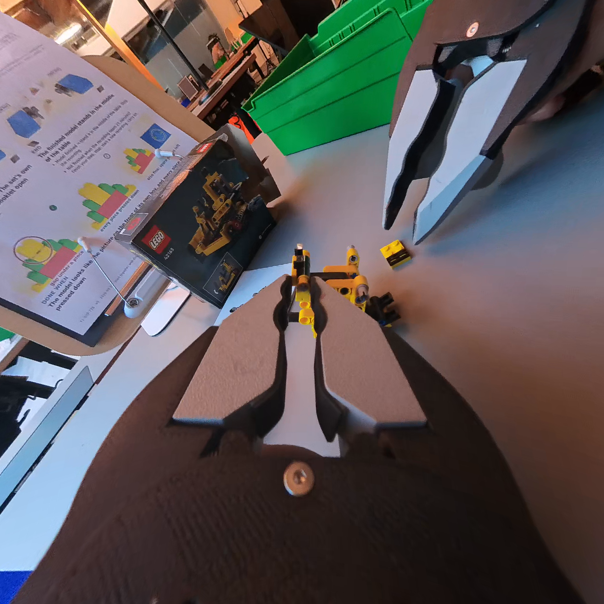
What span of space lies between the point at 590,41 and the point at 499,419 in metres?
0.182

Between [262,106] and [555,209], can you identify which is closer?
[555,209]

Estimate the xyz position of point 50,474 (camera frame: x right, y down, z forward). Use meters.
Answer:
(-0.321, 0.220, 0.324)

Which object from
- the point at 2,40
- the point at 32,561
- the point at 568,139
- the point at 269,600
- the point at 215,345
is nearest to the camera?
the point at 269,600

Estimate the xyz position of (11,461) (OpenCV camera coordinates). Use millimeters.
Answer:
(-482, 264, 420)

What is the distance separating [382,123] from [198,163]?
24.1 centimetres

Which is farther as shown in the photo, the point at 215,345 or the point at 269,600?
the point at 215,345

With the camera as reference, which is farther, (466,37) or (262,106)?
(262,106)

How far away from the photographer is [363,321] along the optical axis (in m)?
0.097

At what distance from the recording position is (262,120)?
42.9 centimetres

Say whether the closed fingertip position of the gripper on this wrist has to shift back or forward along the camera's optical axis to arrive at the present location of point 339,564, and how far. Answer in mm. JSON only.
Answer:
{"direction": "back", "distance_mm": 112}

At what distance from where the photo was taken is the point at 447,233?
0.190 metres

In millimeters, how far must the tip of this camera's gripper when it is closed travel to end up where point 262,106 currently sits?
388

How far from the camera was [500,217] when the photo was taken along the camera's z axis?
0.568 ft

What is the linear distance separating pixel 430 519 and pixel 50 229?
389mm

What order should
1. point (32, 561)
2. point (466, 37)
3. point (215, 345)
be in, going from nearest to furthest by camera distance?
point (215, 345) < point (466, 37) < point (32, 561)

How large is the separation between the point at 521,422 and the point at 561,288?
74 millimetres

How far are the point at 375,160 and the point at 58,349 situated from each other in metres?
0.403

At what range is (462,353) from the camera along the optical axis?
14.2cm

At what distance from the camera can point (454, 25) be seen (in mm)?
142

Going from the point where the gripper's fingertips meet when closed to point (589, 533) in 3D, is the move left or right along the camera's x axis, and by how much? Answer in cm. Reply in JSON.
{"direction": "right", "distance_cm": 10.2}

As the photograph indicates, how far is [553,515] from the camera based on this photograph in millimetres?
96

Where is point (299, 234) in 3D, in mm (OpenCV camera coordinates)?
(-2, -81, 304)

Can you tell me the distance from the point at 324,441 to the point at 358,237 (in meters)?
0.176

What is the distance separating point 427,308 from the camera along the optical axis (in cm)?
16.7

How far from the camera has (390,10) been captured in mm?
227

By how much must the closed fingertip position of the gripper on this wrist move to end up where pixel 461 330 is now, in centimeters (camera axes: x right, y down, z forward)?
(9.4, 3.2, -0.3)
